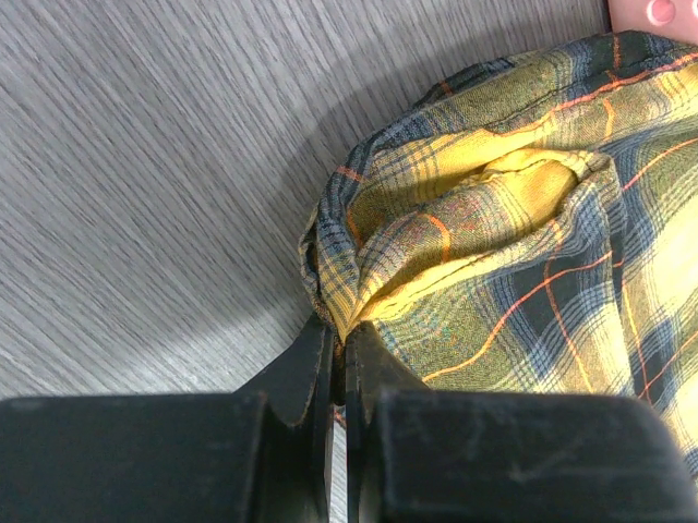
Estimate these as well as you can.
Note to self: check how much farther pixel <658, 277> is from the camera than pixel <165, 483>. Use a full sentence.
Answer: Along the optical axis, pixel <658, 277> is offset behind pixel <165, 483> by 20.8 cm.
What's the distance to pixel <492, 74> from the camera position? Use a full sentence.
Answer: Pixel <492, 74> has a depth from the camera of 15.6 cm.
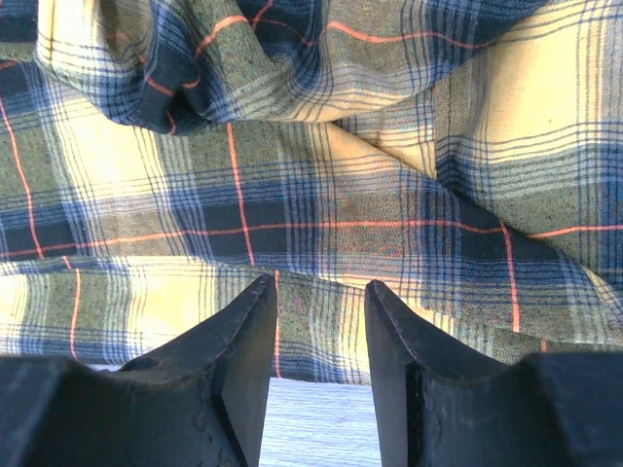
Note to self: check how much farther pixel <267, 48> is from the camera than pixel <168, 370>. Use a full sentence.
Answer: Along the optical axis, pixel <267, 48> is offset behind pixel <168, 370> by 9.8 cm.
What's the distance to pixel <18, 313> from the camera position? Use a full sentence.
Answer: Pixel <18, 313> has a depth from the camera of 27.8 cm.
